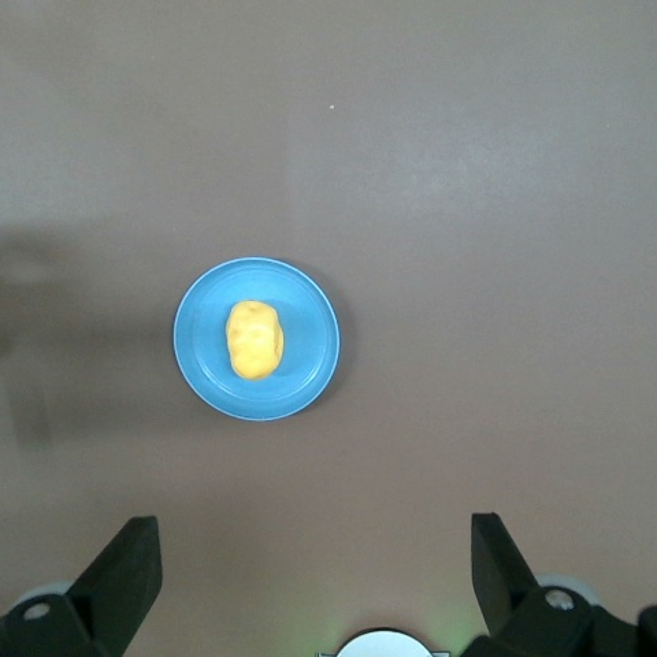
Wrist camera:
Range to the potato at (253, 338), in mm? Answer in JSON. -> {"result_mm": 594}
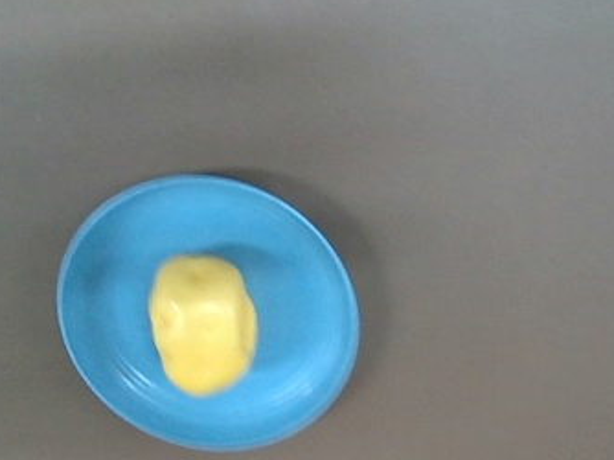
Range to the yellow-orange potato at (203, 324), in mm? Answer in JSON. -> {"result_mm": 431}
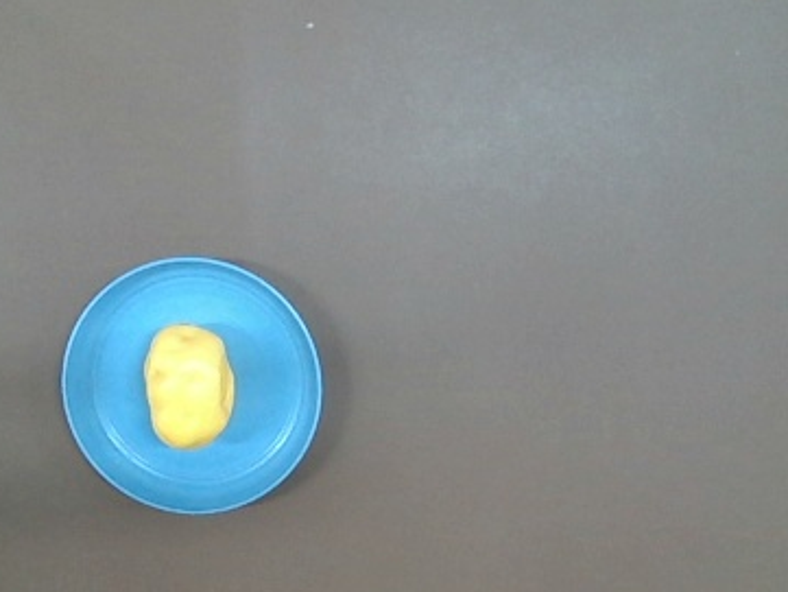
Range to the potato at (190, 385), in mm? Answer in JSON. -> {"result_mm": 605}
